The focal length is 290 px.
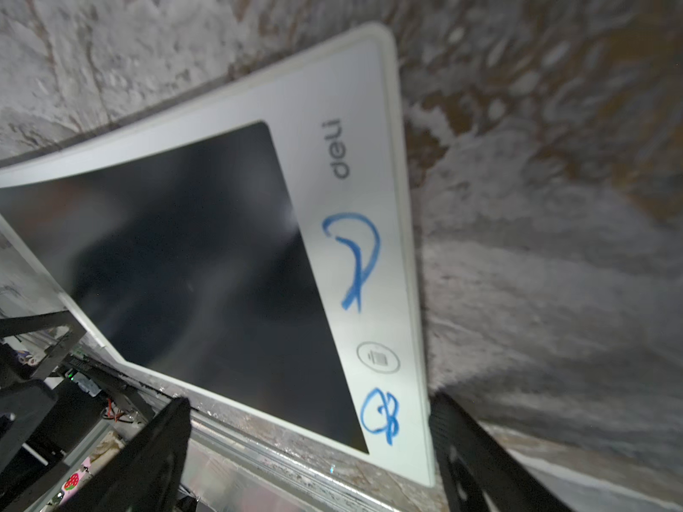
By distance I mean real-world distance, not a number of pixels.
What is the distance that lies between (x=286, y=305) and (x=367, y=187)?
5.3 cm

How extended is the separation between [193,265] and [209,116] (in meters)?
0.058

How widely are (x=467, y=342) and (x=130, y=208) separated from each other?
0.122 m

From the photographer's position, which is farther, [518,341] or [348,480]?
[348,480]

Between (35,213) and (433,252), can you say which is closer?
(433,252)

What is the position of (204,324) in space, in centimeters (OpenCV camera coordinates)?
(-6.7, 3.1, 13.3)

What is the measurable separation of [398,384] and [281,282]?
0.172 feet

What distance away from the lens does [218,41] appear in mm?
61

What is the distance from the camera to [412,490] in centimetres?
15.0

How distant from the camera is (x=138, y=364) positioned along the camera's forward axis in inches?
8.56

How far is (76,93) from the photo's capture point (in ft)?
0.269

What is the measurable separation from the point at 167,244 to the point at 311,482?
196 millimetres

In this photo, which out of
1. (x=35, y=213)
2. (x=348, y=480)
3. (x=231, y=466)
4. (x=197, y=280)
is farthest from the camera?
(x=231, y=466)

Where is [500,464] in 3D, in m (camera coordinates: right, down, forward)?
(0.036, 0.044, 0.069)

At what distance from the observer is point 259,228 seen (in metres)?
0.084

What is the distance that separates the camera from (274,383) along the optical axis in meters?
0.140

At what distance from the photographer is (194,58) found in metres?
0.065

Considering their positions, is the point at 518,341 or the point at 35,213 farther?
the point at 35,213

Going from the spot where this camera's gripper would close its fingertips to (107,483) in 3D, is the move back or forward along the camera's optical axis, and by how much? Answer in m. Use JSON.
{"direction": "back", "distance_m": 0.038}

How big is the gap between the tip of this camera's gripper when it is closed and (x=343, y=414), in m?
0.039

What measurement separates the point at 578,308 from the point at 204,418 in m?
0.261

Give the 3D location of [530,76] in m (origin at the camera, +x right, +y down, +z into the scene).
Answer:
(0.030, -0.027, 0.049)

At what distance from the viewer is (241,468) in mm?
272

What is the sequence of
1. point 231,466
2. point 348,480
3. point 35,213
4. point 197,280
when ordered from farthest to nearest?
point 231,466 → point 348,480 → point 35,213 → point 197,280

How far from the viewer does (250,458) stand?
9.43 inches

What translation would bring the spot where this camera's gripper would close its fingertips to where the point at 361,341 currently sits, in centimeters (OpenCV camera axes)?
(1.4, -2.3, 0.2)

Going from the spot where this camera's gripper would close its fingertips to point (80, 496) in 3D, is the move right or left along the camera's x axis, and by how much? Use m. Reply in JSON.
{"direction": "left", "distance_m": 0.046}
